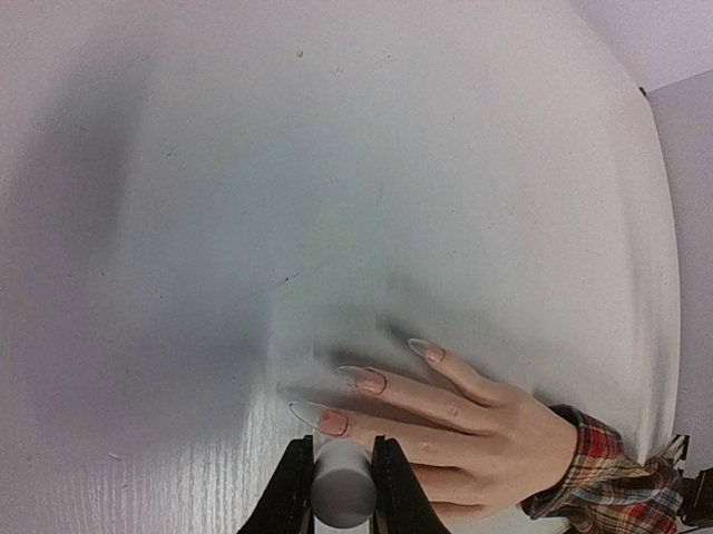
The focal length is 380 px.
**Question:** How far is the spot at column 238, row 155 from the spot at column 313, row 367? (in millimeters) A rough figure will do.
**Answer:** approx. 100 millimeters

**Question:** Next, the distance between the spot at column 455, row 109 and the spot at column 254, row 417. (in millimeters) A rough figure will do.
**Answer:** approx. 220 millimeters

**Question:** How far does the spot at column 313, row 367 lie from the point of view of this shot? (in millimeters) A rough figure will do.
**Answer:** approx. 164 millimeters

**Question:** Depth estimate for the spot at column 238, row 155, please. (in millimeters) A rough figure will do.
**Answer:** approx. 160 millimeters

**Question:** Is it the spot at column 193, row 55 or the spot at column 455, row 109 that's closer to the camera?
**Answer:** the spot at column 193, row 55

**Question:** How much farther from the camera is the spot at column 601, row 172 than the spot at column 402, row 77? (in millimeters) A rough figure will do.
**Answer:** approx. 139 millimeters

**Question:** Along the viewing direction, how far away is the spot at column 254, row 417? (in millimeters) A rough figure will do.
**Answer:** approx. 148 millimeters

